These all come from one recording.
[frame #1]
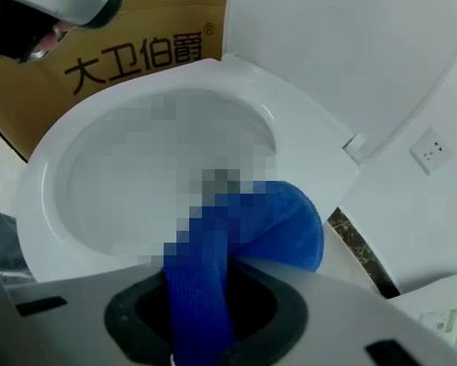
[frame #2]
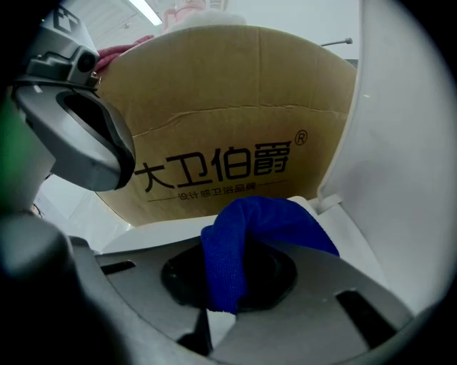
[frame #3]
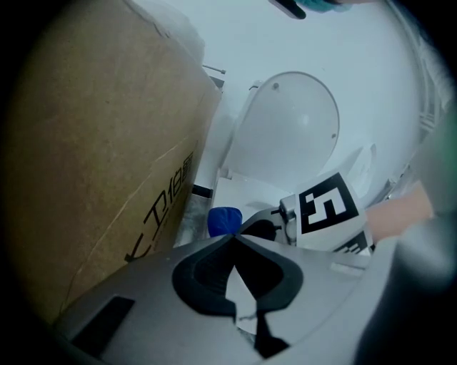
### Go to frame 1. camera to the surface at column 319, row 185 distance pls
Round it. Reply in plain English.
The range from the camera to the surface at column 319, row 185 is 0.17 meters.

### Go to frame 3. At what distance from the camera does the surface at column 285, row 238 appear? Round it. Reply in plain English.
The surface at column 285, row 238 sits 0.12 meters from the camera.

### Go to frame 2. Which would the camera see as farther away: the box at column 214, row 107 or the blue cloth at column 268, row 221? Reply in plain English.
From the camera's viewpoint, the farther of the box at column 214, row 107 and the blue cloth at column 268, row 221 is the box.

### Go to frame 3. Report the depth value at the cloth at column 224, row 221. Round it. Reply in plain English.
Seen from the camera, the cloth at column 224, row 221 lies at a depth of 0.19 meters.

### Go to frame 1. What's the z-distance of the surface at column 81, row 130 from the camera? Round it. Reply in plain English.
Measured from the camera, the surface at column 81, row 130 is 0.17 meters away.

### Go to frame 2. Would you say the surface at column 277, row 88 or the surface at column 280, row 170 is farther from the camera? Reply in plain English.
Ranking the surface at column 277, row 88 and the surface at column 280, row 170 by depth, the farther comes out as the surface at column 280, row 170.

